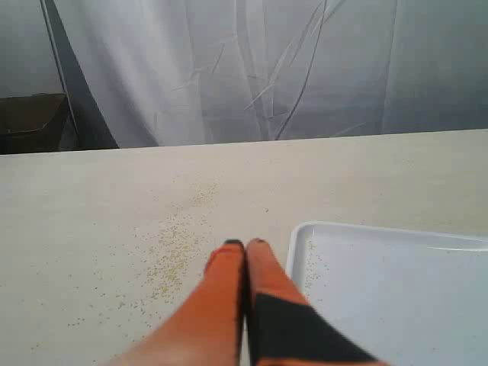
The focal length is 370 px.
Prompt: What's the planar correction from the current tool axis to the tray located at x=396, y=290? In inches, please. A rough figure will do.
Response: Move 6 in right and 7 in down.

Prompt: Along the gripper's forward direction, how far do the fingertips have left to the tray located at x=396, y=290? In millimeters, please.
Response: 200 mm or so.

